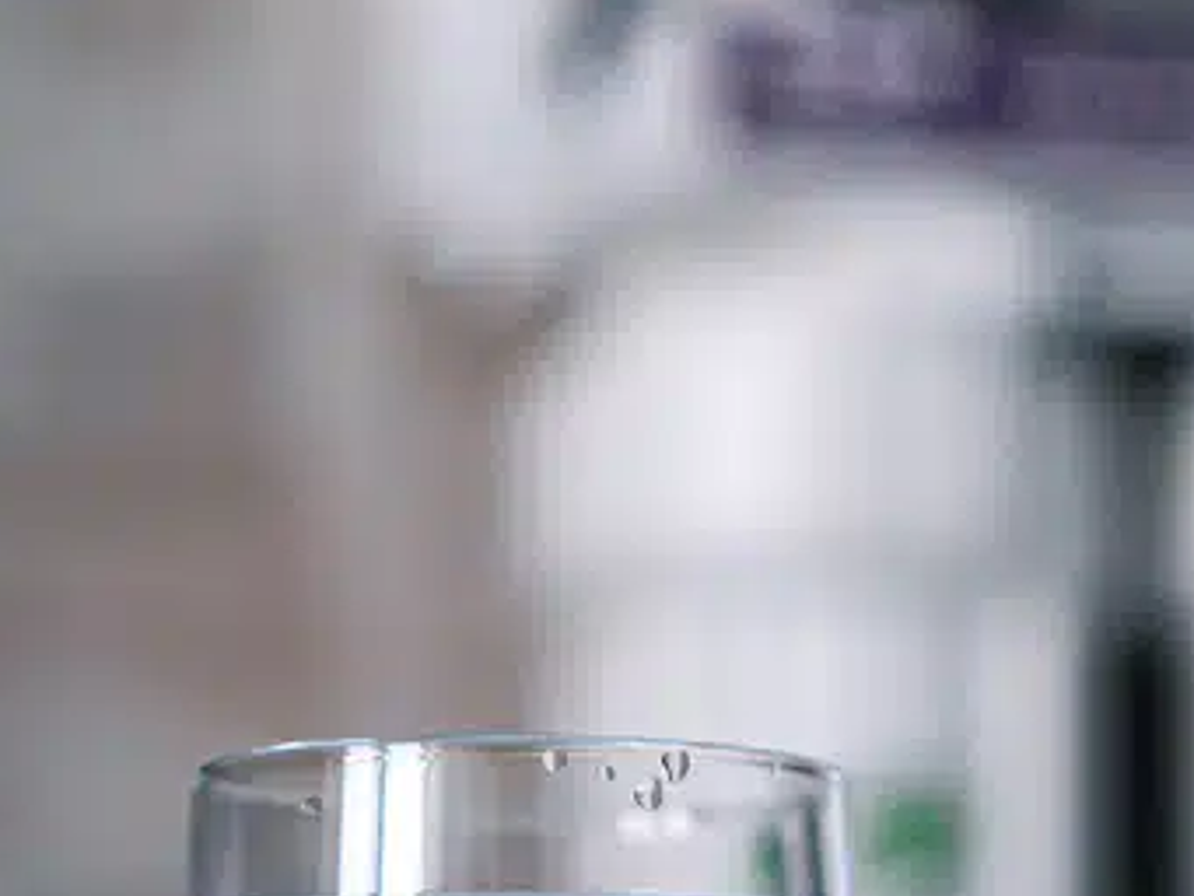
[request] Looking at this photo, what's the depth of the glass rim?
a) 325 millimetres b) 681 millimetres
[reply] b) 681 millimetres
